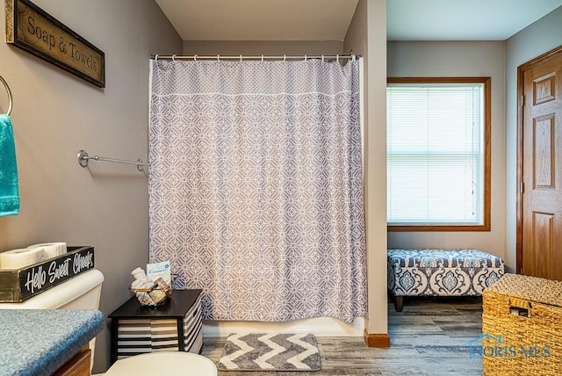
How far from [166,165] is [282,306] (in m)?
1.34

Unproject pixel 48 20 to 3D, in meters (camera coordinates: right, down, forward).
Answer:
(-0.95, -0.68, 1.41)

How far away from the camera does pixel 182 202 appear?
2.55 metres

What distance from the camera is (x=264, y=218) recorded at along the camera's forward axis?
2.56 m

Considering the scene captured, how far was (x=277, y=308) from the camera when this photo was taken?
100 inches

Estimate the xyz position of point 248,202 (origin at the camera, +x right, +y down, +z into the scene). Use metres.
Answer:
(-0.24, 0.11, 2.56)

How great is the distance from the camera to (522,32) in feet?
11.0

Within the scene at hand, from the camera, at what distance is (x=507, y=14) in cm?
303

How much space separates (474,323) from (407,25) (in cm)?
270

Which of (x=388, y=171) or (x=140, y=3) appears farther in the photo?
(x=388, y=171)

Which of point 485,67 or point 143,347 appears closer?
point 143,347

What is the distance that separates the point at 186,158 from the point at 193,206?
35 centimetres

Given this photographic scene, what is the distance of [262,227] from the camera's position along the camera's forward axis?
256 centimetres

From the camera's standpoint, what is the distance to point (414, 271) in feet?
10.2

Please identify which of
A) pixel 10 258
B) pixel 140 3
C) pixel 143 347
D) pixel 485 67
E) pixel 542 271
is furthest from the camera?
pixel 485 67

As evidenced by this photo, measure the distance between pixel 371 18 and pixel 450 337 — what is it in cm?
240

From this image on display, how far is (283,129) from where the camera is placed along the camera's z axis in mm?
2545

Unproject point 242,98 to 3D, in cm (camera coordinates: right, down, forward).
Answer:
(-28, -66, 255)

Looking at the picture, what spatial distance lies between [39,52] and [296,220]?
1.78 metres

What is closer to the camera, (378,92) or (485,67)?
(378,92)

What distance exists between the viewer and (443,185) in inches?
144

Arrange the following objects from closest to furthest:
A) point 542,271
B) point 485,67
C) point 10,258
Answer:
1. point 10,258
2. point 542,271
3. point 485,67

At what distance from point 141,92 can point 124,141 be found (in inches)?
18.5
